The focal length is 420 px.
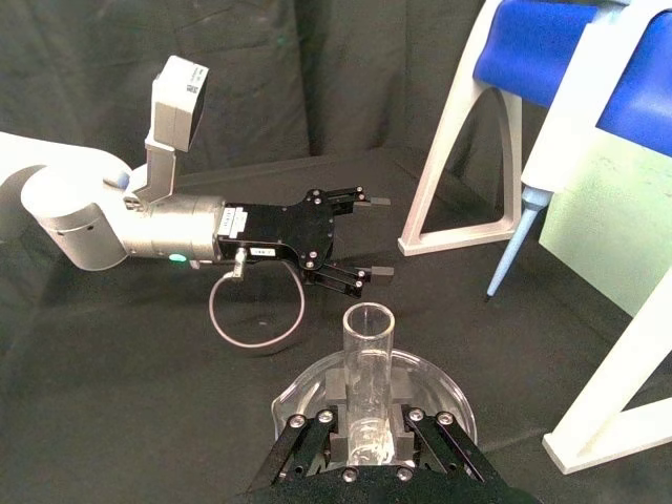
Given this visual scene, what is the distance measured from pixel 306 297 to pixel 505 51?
12.06 inches

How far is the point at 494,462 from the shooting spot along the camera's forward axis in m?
0.309

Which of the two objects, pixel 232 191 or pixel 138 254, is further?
pixel 232 191

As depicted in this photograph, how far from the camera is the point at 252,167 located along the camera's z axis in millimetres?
761

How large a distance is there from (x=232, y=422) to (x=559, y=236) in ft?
2.693

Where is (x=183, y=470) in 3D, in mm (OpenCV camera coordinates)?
(-112, 160, 301)

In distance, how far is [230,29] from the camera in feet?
2.079

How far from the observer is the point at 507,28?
365 millimetres

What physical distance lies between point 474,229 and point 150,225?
39.3cm

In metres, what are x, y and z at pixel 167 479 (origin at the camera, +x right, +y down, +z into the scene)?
(-0.121, 0.164, 0.297)

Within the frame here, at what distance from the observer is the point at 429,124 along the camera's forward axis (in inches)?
31.45

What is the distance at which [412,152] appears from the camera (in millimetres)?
794

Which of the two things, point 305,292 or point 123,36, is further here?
point 123,36

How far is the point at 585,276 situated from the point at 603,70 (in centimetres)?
71.3

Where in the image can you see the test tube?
[368, 366]

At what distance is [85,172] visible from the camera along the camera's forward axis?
0.336 meters

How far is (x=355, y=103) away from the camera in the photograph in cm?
75.7

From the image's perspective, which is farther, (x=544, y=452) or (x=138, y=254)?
(x=138, y=254)
